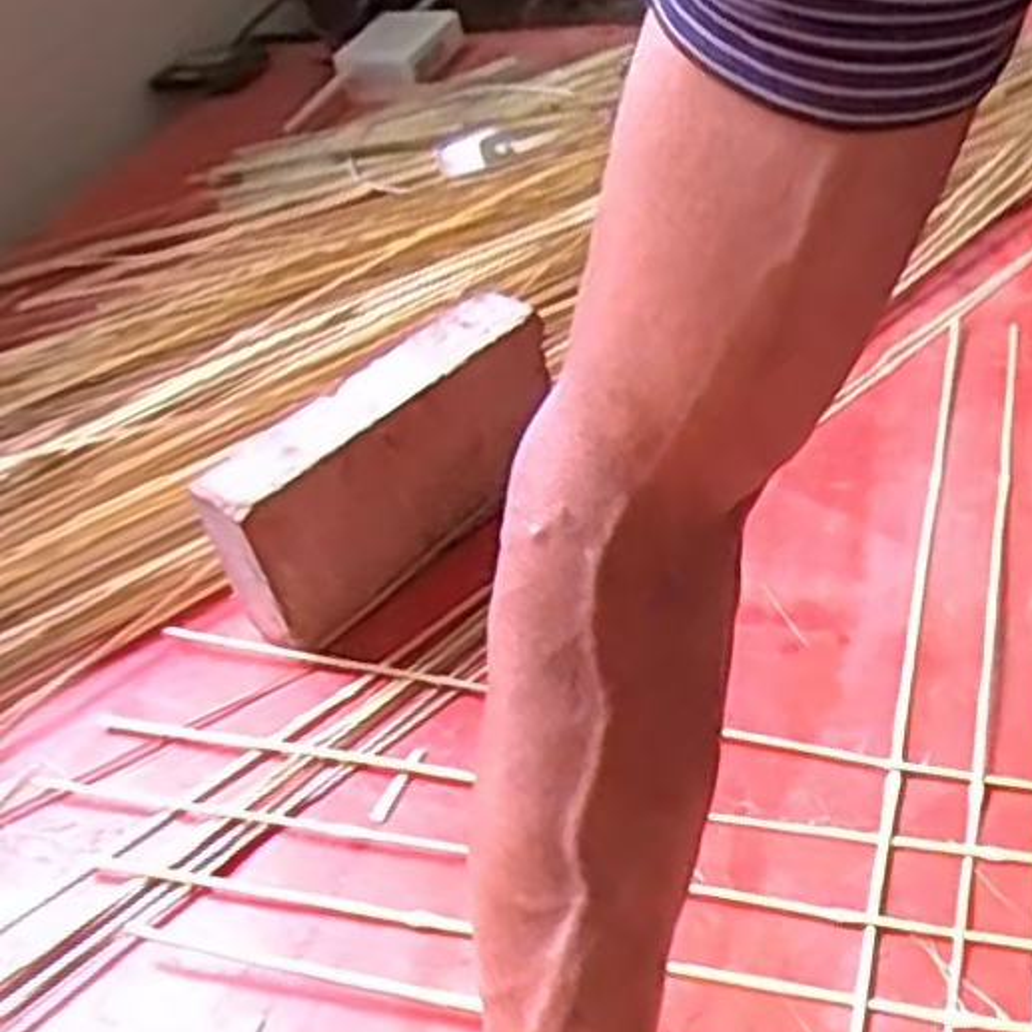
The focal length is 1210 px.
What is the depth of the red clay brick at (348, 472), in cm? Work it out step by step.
Endpoints: (230, 586), (543, 345)
Real size ≈ 23.1 cm
Size in pixels = √((543 - 230)² + (586 - 345)²) = 395 px
Distance = focal length × real size / size in pixels = 1210 × 23.1 / 395 = 70.8 cm
